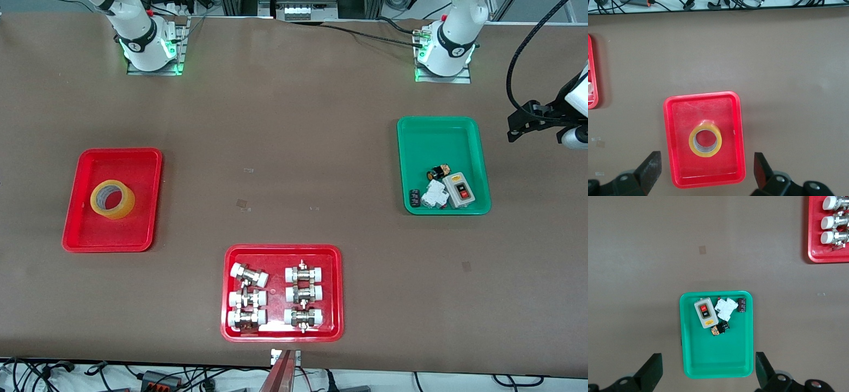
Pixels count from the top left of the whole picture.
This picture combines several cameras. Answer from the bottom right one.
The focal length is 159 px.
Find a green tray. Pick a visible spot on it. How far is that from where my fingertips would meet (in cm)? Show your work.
Where the fingertips would meet: pixel (709, 355), depth: about 16.4 cm
Green tray: pixel (714, 359), depth: about 62.3 cm
Ahead = object depth - fingertip depth = 62.3 - 16.4 = 45.9 cm
Right of the fingertips: about -1.0 cm
Down from the fingertips: about 19.0 cm
Distance = sqrt(ahead^2 + right^2 + down^2) = sqrt(45.9^2 + (-1.0)^2 + 19.0^2) = 49.7 cm
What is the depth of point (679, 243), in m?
0.571
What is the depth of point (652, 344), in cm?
61.7
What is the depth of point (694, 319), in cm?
60.1
